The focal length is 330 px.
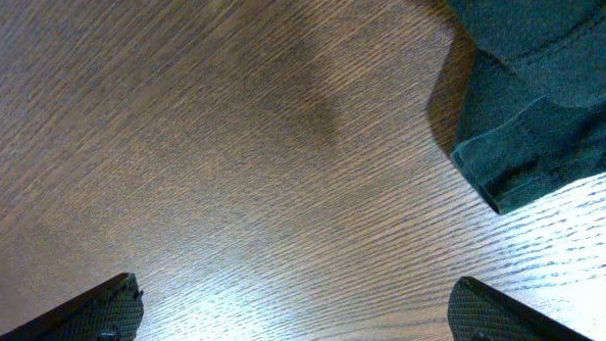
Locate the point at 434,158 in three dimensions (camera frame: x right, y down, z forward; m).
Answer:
(0.054, -0.005, 0.139)

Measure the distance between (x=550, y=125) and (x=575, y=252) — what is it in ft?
0.204

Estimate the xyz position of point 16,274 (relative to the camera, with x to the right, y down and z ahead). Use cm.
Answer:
(-19.6, 7.1, 22.0)

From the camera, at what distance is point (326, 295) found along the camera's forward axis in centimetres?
17.7

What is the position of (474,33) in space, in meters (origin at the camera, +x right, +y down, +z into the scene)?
(0.050, -0.040, 0.097)

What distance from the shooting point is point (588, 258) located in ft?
0.474

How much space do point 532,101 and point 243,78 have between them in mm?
108

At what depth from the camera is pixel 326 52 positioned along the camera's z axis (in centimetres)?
13.0

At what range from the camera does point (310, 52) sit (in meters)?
0.131

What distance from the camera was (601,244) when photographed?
141mm

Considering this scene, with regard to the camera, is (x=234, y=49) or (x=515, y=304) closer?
(x=515, y=304)

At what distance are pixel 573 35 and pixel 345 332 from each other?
0.167 m

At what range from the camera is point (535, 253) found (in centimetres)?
14.8

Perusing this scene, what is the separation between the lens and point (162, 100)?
150 mm

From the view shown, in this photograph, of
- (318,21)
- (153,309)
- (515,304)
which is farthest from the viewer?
(153,309)

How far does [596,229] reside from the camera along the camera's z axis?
139 mm

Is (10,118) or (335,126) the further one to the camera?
(10,118)

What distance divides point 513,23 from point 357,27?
2.02 inches

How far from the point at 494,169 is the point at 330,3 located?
91 millimetres

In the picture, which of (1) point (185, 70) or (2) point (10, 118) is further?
(2) point (10, 118)

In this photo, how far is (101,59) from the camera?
0.147m

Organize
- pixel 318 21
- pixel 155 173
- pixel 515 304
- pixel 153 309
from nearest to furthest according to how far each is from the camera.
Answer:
pixel 515 304 < pixel 318 21 < pixel 155 173 < pixel 153 309

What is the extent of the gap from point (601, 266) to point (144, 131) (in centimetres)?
21.5
